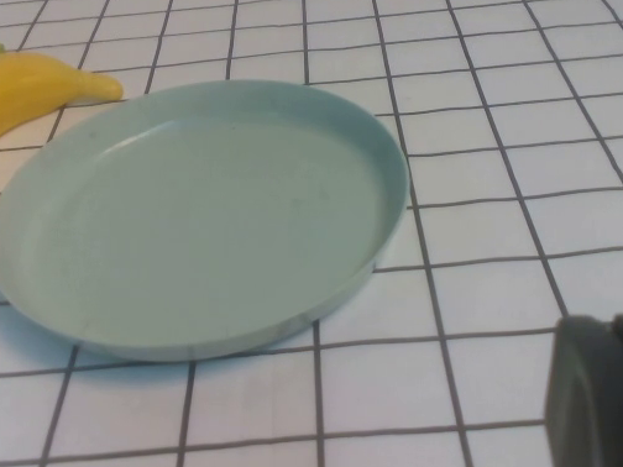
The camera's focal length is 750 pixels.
[request] is the surface at (116, 353) further away than 180 millimetres from cam
Yes or no?
[reply] Yes.
[request] What distance separates the surface at (275, 136) from the camera? Roughly is fine. Write numbers in words.
[reply] Four hundred two millimetres.
[request] Guess how far the surface at (539, 308) is from the lens. Roughly is fine. Write numbers in words.
[reply] Two hundred ninety-nine millimetres.
